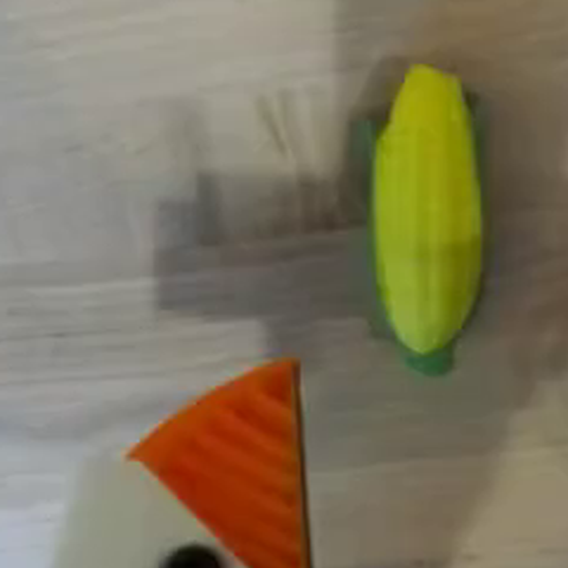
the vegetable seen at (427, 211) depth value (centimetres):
25
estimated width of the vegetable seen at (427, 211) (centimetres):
3
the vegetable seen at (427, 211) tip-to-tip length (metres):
0.09
